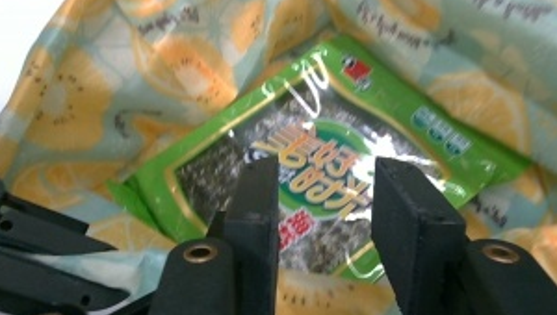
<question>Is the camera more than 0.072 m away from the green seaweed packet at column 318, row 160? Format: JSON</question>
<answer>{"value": true}</answer>
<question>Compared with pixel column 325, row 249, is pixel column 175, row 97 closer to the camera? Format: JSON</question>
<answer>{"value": false}</answer>
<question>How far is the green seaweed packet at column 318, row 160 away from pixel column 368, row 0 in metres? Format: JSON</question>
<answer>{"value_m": 0.081}</answer>
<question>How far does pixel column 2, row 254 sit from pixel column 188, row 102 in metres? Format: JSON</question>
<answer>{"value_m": 0.107}</answer>
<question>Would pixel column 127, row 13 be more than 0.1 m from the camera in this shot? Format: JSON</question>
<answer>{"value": true}</answer>
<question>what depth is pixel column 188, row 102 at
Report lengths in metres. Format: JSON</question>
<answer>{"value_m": 0.199}</answer>
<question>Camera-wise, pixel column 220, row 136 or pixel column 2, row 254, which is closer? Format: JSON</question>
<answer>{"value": "pixel column 2, row 254"}</answer>
